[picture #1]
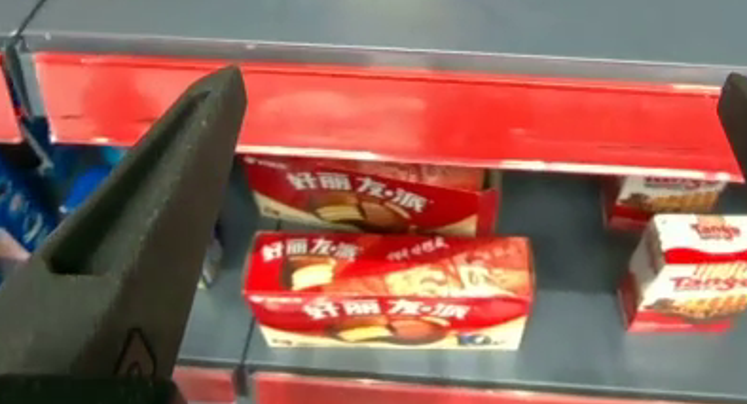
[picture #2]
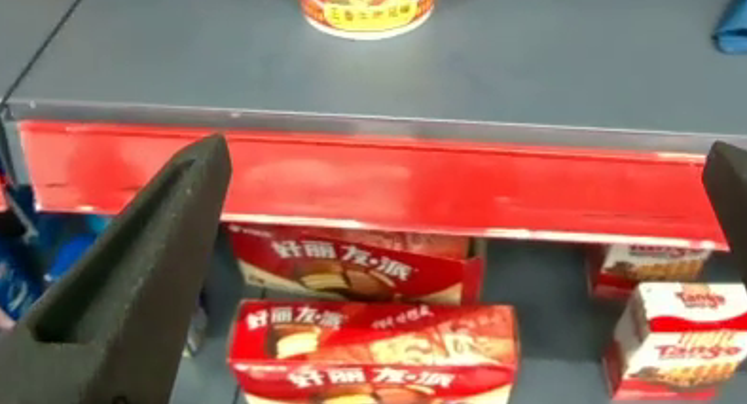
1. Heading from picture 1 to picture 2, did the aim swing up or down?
up
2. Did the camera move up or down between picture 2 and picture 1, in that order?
down
